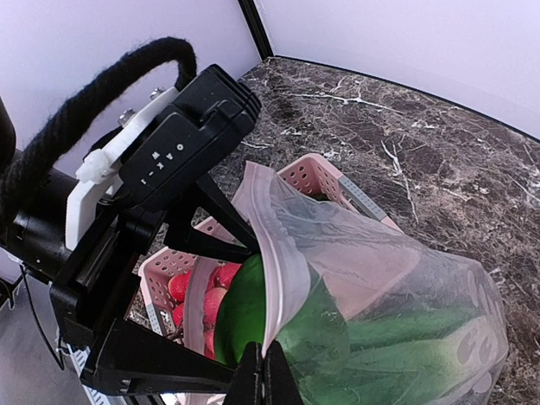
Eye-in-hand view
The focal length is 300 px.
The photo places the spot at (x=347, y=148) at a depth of 49.5 centimeters.
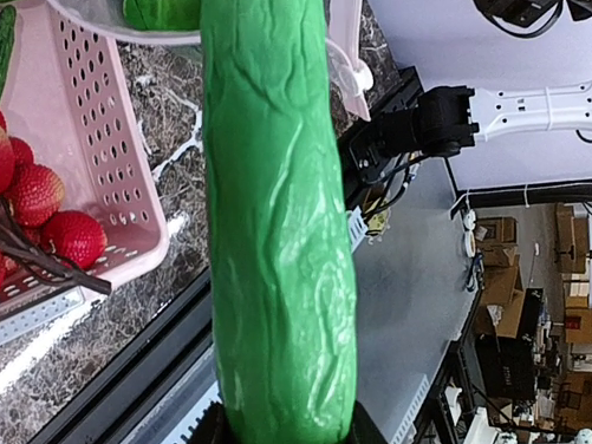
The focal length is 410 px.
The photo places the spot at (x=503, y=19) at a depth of 15.1 centimeters.
